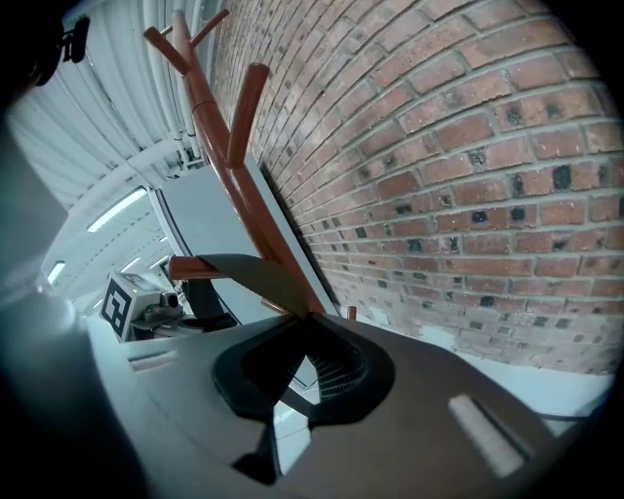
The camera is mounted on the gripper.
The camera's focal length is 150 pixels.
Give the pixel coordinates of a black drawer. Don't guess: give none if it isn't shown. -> none
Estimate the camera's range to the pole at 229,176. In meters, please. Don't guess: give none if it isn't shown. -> Approximately 0.122 m
